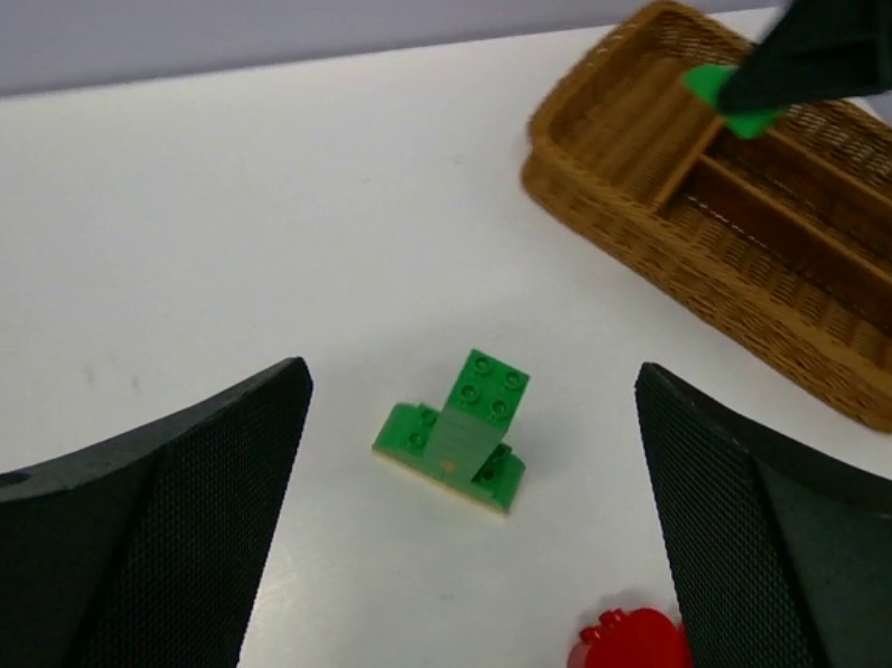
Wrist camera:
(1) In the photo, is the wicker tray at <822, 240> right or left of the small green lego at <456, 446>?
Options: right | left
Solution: right
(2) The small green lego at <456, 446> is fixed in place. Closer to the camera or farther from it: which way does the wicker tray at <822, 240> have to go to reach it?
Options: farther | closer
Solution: closer
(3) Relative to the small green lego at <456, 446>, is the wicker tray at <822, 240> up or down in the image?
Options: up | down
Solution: up
